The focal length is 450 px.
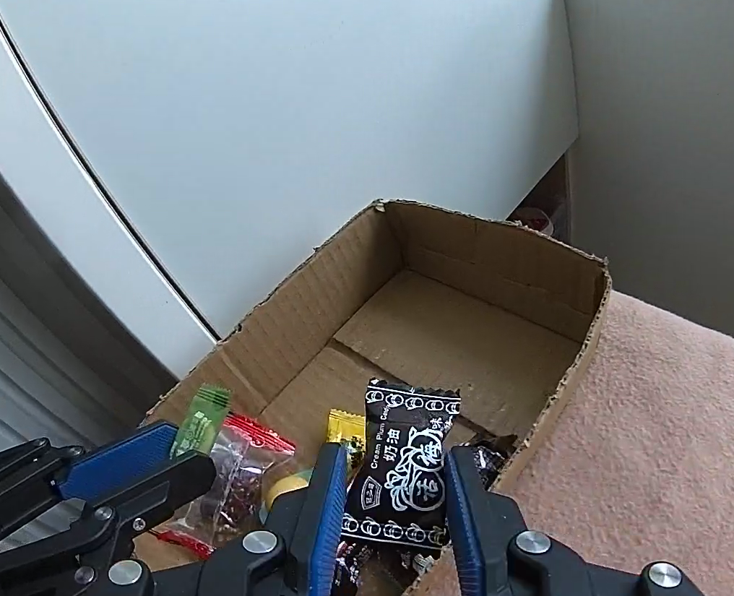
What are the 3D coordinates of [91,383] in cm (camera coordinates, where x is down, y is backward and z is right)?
(7.4, -36.3, -26.6)

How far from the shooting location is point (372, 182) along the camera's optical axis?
370mm

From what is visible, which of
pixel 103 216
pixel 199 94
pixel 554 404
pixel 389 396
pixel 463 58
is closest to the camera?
pixel 389 396

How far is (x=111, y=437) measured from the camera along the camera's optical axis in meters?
0.391

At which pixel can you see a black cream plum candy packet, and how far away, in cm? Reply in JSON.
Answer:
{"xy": [406, 474], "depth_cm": 11.0}

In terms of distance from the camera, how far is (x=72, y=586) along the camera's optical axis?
8.7 cm

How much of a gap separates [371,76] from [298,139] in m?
0.087

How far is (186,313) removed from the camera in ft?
0.906

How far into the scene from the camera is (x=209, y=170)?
26.2cm

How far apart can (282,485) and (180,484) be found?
0.077 meters

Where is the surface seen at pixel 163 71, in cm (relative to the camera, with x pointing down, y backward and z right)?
(-13.4, -21.6, -11.8)

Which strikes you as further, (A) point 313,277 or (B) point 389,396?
(A) point 313,277

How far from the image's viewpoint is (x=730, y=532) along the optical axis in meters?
0.141

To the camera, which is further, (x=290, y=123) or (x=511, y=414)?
(x=290, y=123)

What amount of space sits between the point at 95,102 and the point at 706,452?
14.84 inches

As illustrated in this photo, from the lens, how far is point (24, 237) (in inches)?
11.04

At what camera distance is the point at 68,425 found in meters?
0.354

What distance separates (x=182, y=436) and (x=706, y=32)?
0.686 meters
